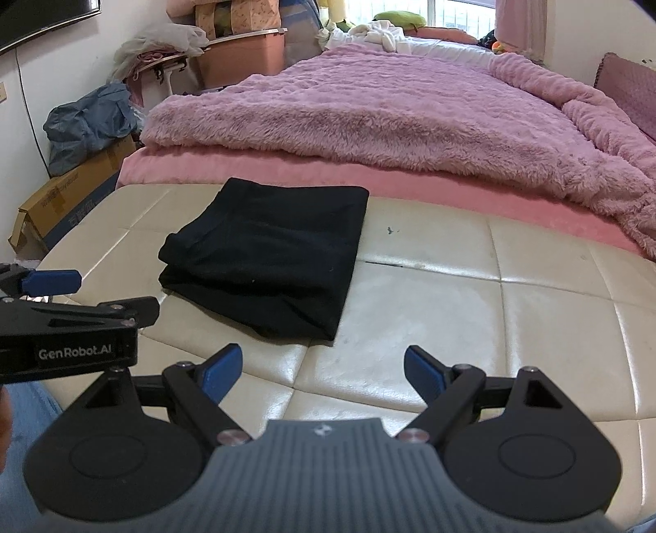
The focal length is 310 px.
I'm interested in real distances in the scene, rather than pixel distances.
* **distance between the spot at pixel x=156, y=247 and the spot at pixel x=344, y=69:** 117.7 centimeters.
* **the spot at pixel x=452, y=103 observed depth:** 63.7 centimeters.
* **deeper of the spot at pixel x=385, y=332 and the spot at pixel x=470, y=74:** The spot at pixel x=470, y=74.
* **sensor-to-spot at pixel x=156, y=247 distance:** 41.9 centimeters.
